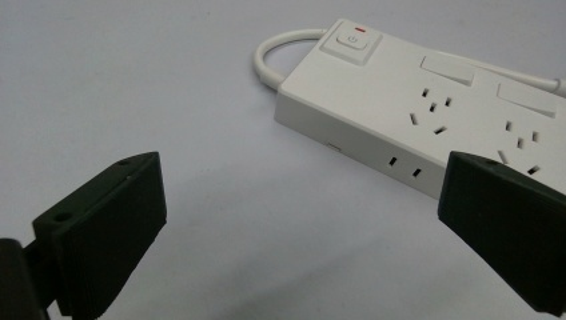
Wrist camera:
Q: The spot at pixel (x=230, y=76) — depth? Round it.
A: Estimated at 19 cm.
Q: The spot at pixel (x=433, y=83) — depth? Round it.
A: Estimated at 17 cm.
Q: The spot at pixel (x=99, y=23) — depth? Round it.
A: Estimated at 22 cm.
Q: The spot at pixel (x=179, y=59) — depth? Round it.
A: Estimated at 20 cm.
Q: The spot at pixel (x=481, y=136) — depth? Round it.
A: Estimated at 15 cm.
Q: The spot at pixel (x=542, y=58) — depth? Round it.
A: Estimated at 23 cm.
